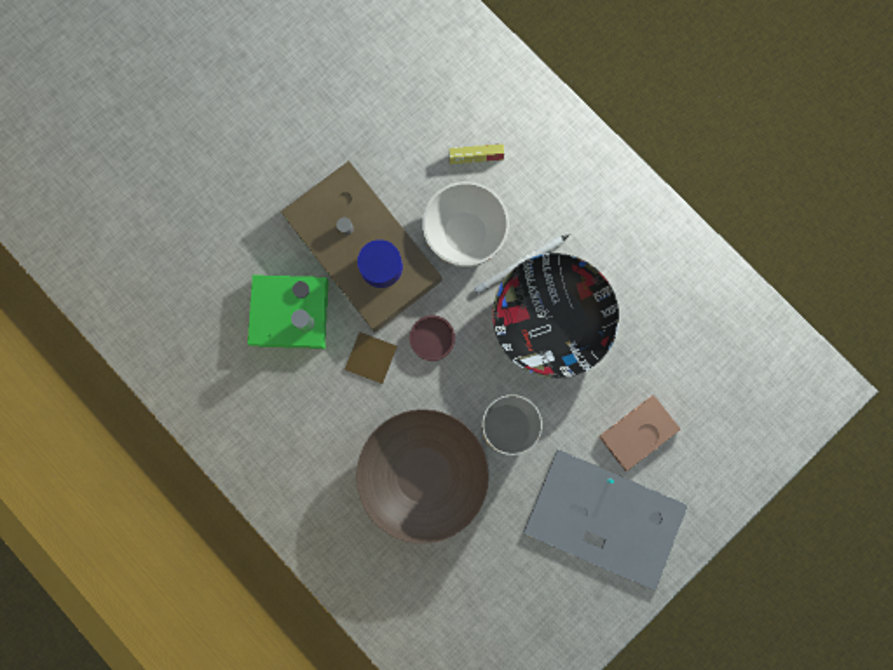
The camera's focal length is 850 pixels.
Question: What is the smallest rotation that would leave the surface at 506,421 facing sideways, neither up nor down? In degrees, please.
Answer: 90

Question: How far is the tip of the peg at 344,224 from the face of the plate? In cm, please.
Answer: 2

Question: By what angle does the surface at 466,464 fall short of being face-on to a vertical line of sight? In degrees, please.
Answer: 34

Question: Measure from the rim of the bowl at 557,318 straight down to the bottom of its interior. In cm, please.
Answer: 5

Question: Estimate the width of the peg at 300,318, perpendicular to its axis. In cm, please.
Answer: 2

